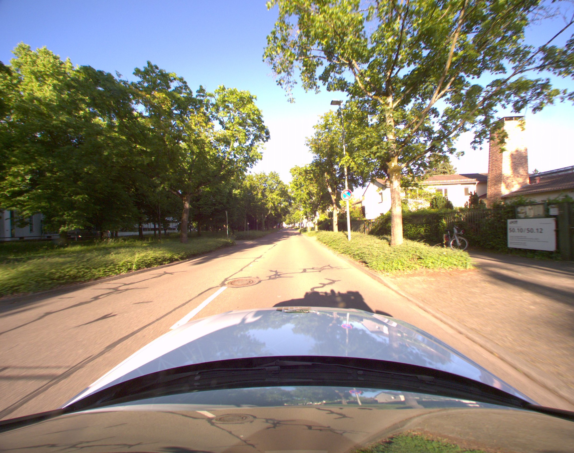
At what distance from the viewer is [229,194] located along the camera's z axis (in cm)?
3348

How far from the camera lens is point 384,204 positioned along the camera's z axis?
99.1 feet

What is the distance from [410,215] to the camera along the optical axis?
14410 millimetres

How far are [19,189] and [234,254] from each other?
1602cm

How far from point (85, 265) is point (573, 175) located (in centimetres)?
3856

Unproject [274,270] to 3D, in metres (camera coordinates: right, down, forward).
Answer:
(-0.55, 1.55, 7.39)

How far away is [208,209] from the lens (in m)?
29.3

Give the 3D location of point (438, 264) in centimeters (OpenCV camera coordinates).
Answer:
(418, 109, 610)

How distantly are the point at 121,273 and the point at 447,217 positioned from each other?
49.8 ft

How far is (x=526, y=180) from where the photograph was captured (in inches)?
993

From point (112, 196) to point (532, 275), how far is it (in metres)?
24.8

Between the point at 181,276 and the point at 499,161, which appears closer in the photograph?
the point at 181,276

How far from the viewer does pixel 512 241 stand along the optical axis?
24.8 feet

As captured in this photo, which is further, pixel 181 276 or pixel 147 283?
pixel 181 276

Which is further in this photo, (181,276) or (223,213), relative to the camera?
(223,213)

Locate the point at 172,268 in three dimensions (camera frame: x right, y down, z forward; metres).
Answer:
(-5.14, 1.86, 9.29)

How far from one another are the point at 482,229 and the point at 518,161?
82.4 feet

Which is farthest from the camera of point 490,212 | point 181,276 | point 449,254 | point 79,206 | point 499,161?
point 499,161

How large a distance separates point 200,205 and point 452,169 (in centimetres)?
4959

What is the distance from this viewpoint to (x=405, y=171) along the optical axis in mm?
9293

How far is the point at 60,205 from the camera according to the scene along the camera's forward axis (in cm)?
1427

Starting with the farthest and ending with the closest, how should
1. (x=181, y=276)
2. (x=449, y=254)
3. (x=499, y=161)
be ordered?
(x=499, y=161) > (x=181, y=276) > (x=449, y=254)

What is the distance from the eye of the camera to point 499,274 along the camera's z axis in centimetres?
533
